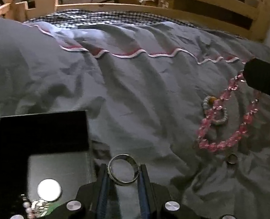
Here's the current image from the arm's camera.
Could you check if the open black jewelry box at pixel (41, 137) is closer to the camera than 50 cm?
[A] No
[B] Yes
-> B
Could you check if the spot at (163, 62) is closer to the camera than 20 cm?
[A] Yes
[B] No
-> B
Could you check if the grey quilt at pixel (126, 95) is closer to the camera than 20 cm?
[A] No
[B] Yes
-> A
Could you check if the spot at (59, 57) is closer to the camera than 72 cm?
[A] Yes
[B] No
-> A
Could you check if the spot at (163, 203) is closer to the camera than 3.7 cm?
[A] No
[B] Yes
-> A
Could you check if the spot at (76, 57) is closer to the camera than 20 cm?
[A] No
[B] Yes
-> A
